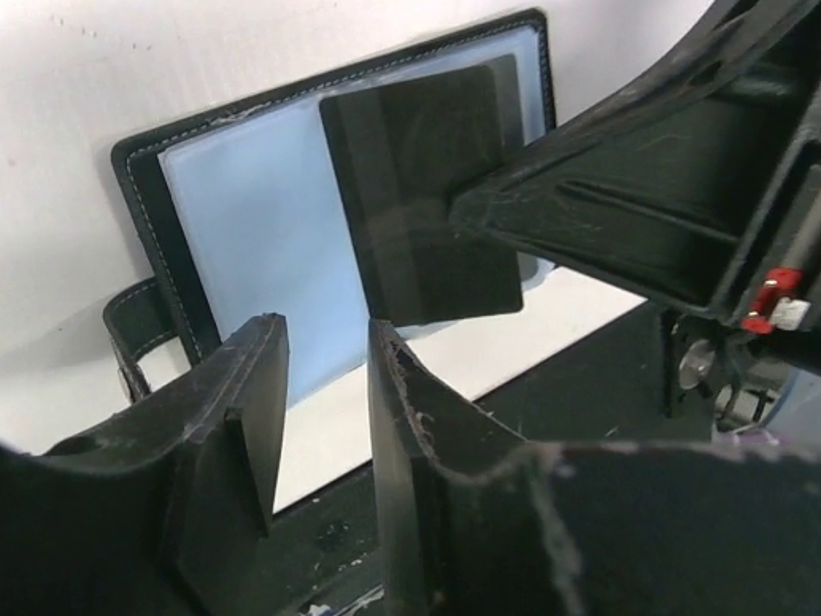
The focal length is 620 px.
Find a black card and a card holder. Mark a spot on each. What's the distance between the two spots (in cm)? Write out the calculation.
Black card: pixel (408, 142), depth: about 20.0 cm
Card holder: pixel (238, 189), depth: about 18.8 cm
Difference across the image: about 5.5 cm
Depth difference = 20.0 - 18.8 = 1.2 cm
Straight-line distance = sqrt(difference across the image^2 + depth difference^2) = sqrt(5.5^2 + 1.2^2) = 5.6 cm
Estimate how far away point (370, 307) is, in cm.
22.0
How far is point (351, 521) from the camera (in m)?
0.257
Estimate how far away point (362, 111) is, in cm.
19.5
